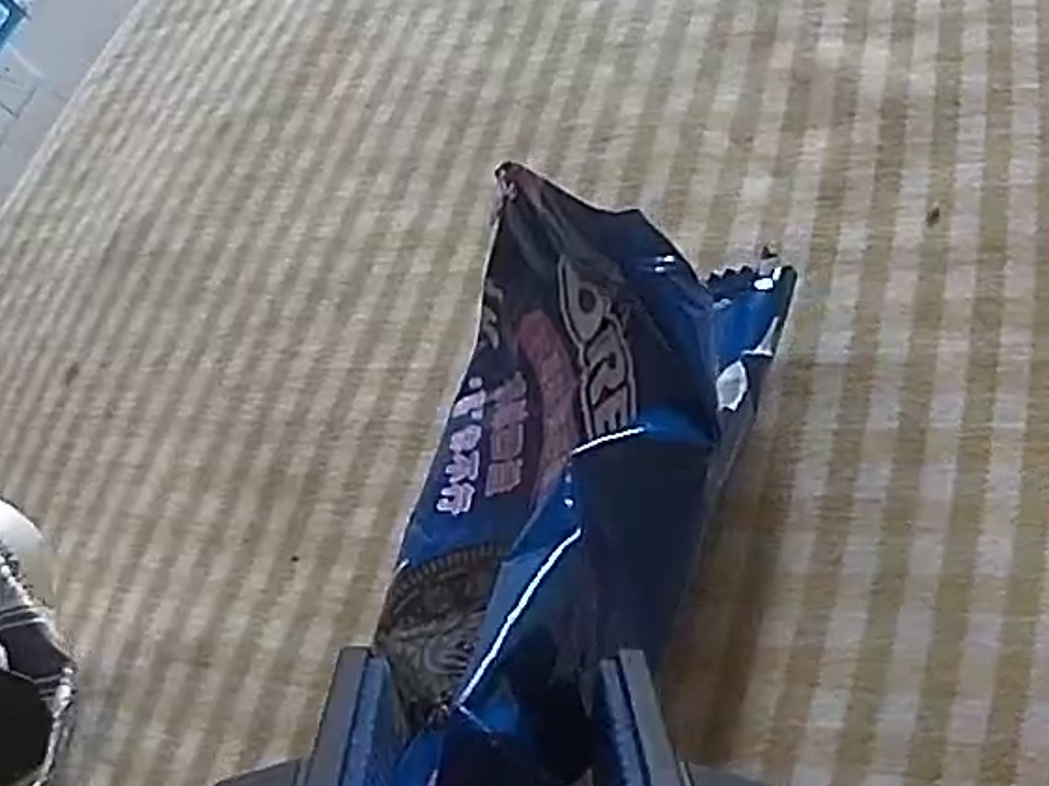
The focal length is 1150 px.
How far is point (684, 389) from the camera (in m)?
0.138
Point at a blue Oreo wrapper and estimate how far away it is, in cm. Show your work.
Position in the image: (600, 417)
Edges: (400, 551), (674, 624)
Size in the image = sqrt((674 - 400)^2 + (624 - 551)^2) = 284 px
Physical size ≈ 3.5 cm
Distance from the camera = focal length * physical size / size in the image = 1150 * 3.5 / 284 = 14.2 cm
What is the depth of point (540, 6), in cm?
27.3
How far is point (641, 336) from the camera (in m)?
0.140
